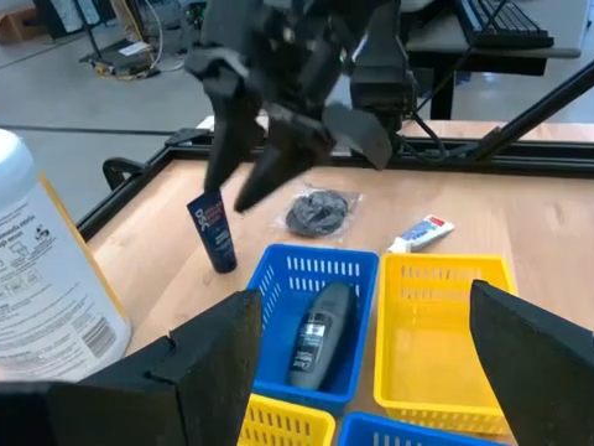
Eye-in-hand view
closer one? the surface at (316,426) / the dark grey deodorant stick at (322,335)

the surface at (316,426)

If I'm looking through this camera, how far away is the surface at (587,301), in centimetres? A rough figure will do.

approx. 37 centimetres

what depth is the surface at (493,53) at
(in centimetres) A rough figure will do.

approx. 80 centimetres

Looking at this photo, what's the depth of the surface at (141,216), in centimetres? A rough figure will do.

approx. 59 centimetres

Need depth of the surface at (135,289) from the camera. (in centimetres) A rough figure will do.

approx. 47 centimetres

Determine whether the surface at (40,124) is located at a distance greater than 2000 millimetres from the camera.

yes

